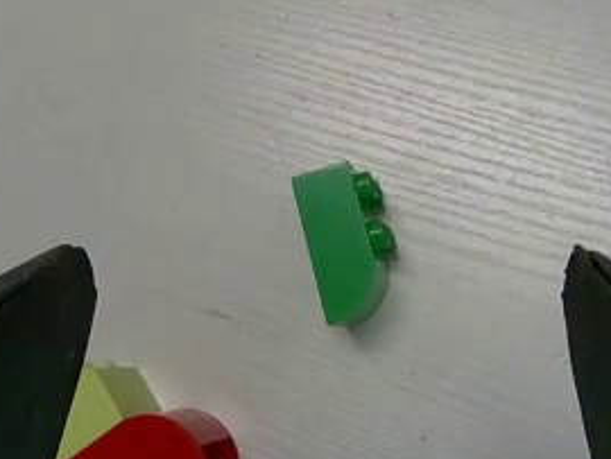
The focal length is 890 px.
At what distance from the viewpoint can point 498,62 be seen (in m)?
0.298

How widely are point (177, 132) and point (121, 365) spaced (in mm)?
84

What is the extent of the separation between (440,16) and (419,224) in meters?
0.074

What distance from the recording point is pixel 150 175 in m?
0.324

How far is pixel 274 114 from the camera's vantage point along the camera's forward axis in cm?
31.5

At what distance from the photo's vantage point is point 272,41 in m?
0.319

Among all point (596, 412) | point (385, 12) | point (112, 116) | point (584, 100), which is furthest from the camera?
point (112, 116)

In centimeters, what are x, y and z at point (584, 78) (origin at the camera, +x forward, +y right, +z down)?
(29.0, 9.4, -5.1)

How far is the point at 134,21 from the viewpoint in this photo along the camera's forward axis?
334mm

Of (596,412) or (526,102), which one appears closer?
(596,412)

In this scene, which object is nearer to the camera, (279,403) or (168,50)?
(279,403)

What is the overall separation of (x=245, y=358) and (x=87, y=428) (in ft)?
0.182

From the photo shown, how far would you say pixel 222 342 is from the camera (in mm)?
309

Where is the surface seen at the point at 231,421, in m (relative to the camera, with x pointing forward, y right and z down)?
(0.304, -0.024, 0.064)

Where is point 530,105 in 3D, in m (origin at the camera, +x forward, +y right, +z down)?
(0.293, 0.076, -0.042)

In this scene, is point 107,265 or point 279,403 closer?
point 279,403

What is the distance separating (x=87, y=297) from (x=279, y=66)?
180 mm

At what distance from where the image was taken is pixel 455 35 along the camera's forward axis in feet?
0.994

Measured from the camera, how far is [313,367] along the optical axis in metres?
0.300

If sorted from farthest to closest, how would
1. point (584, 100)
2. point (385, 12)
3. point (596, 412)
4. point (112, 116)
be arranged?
point (112, 116) > point (385, 12) > point (584, 100) > point (596, 412)

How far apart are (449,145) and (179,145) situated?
0.318 ft

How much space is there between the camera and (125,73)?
0.332 m
